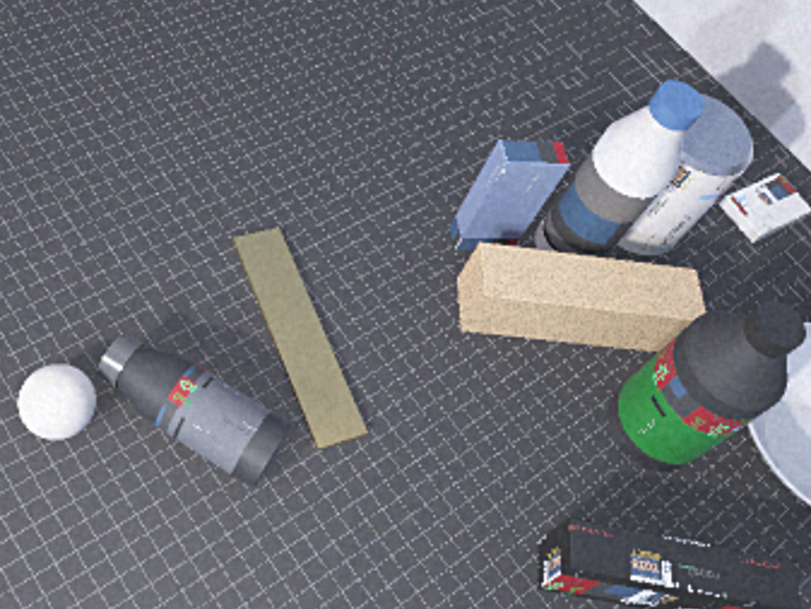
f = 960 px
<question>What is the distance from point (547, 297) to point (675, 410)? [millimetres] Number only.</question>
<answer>106</answer>
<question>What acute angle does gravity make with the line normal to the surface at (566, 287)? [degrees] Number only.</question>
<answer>0</answer>
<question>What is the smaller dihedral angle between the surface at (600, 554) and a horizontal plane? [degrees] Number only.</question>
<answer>0</answer>
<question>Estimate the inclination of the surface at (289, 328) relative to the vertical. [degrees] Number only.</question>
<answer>90</answer>
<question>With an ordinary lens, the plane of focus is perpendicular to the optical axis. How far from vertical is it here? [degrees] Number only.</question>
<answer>56</answer>
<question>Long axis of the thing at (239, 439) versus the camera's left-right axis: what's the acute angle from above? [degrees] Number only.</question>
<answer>27</answer>
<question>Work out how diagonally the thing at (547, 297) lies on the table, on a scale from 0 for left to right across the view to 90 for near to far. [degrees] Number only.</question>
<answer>2</answer>
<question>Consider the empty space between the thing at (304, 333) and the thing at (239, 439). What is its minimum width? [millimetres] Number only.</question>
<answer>20</answer>
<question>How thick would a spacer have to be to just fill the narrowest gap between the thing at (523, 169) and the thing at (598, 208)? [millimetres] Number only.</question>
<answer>21</answer>
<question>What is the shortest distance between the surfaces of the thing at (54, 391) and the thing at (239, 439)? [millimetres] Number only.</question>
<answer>7</answer>
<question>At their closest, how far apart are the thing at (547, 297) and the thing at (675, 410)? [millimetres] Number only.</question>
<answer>24</answer>
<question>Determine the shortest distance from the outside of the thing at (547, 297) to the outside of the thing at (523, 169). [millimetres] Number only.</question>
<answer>25</answer>
